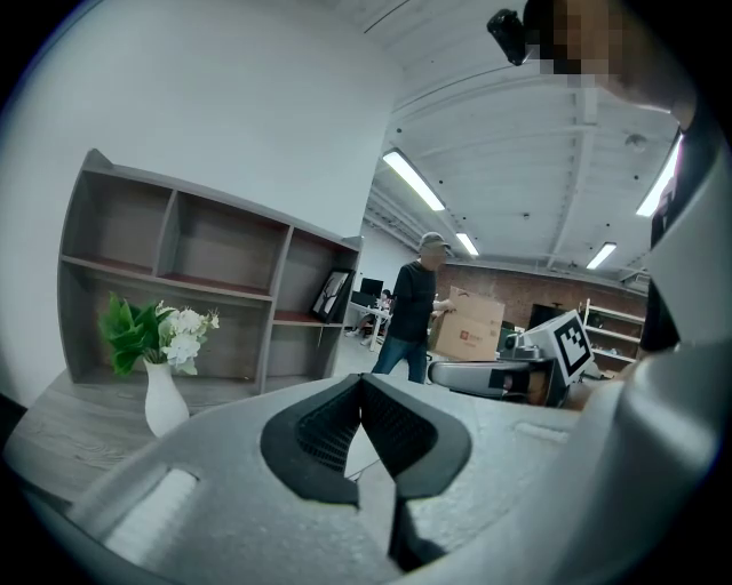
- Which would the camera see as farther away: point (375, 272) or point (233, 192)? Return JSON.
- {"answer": "point (375, 272)"}
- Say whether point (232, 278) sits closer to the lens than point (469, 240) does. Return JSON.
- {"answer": true}
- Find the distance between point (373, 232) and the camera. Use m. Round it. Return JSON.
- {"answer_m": 4.4}
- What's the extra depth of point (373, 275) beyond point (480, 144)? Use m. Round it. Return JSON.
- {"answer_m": 3.3}
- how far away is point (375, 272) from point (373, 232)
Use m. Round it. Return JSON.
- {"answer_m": 1.1}
